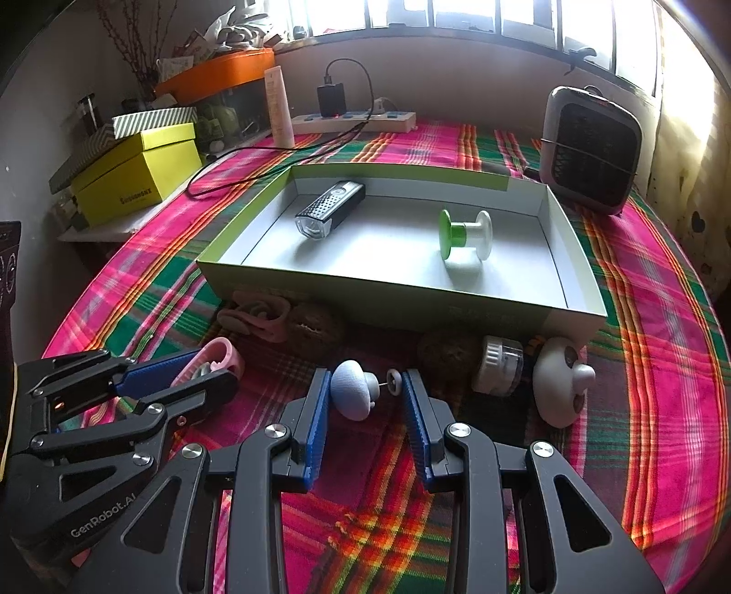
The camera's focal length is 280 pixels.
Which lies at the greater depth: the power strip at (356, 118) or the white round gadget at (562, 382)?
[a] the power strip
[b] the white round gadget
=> [a]
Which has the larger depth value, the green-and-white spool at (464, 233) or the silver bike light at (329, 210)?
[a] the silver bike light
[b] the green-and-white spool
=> [a]
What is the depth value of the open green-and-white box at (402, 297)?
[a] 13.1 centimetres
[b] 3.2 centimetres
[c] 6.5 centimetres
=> [a]
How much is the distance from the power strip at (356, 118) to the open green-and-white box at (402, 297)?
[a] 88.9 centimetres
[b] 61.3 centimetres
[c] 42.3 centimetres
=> [c]
